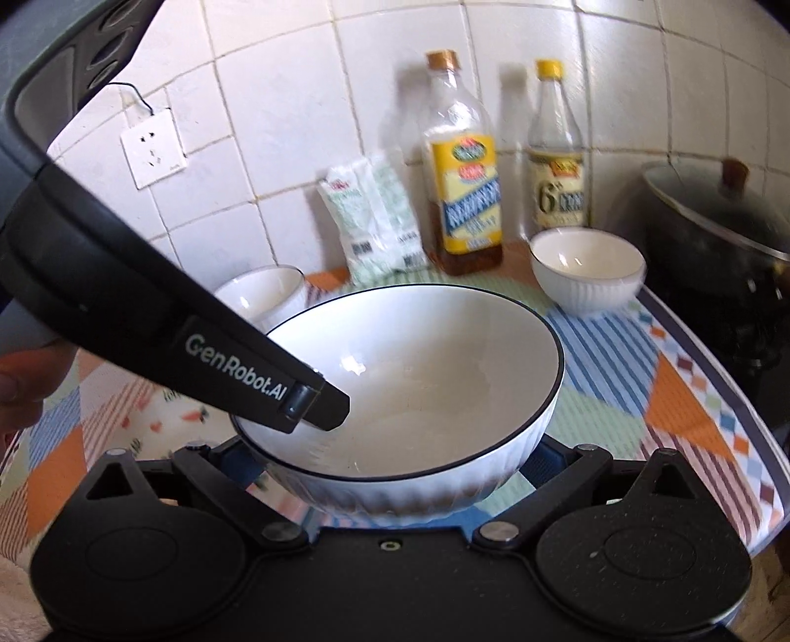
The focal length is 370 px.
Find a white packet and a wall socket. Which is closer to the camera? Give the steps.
White packet: at (366, 197), depth ≈ 41.0 cm
Wall socket: at (152, 145), depth ≈ 36.6 cm
Comparison: 36.6 < 41.0
Closer to the camera: wall socket
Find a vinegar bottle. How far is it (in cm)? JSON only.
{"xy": [459, 154], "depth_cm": 34.9}
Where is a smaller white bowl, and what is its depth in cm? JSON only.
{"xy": [599, 284], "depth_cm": 27.8}
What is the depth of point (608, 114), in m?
0.370
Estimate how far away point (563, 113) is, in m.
0.326
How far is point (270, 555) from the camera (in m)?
0.051
